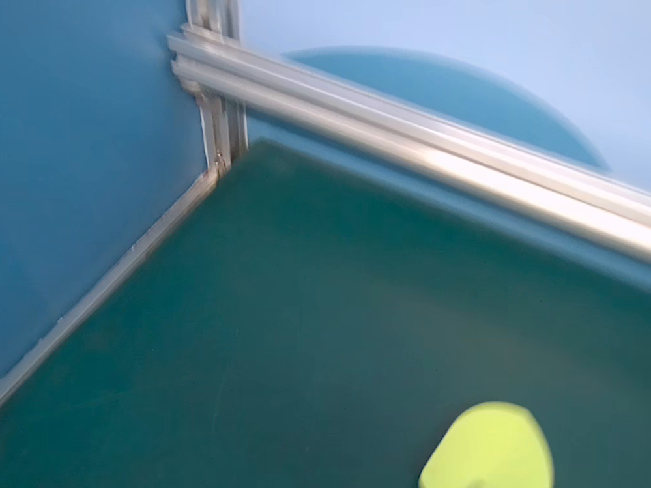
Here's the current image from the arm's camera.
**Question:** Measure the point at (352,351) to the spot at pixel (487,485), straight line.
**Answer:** 4.9 inches.

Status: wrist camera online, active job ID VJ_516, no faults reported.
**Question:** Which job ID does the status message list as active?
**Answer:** VJ_516

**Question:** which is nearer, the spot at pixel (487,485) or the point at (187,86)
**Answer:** The spot at pixel (487,485).

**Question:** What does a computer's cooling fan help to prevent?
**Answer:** It helps to prevent the computer's parts from overheating.

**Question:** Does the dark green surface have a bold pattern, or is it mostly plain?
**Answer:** It is mostly plain, with no bold pattern.

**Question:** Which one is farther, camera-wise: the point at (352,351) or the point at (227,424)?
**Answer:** The point at (352,351).

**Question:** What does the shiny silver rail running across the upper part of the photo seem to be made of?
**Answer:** Metal, probably aluminium

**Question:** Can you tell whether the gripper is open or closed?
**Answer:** No, it can't be told from this view

